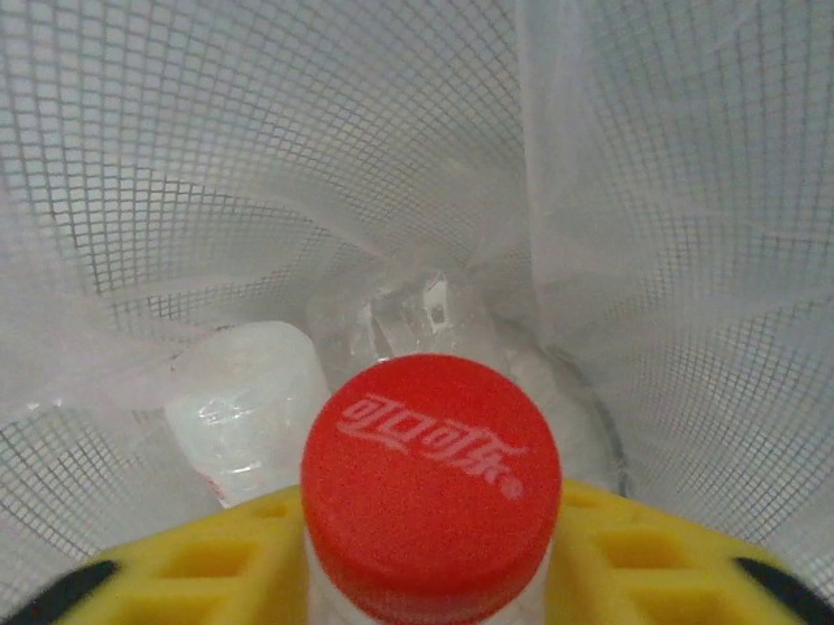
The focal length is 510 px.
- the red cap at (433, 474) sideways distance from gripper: 1 mm right
